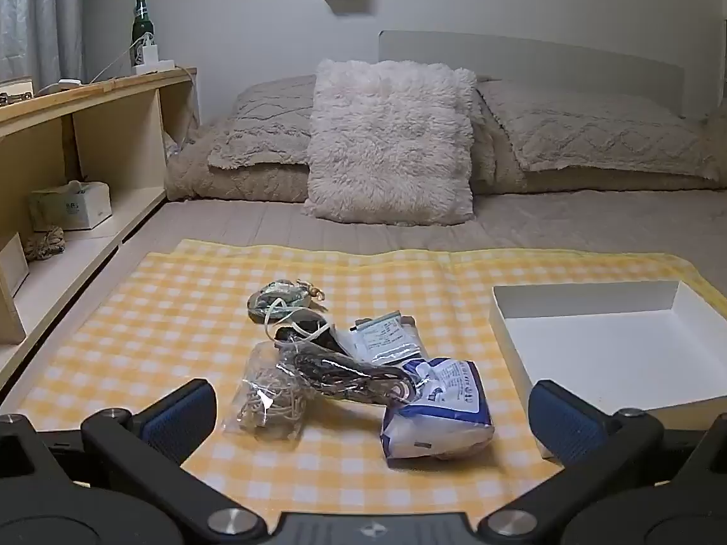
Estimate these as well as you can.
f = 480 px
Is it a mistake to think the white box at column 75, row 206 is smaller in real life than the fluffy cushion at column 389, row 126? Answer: no
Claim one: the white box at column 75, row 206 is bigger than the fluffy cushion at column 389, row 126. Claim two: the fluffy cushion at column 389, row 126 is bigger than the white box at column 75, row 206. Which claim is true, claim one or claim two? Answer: claim two
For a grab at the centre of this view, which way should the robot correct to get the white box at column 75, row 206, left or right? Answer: left
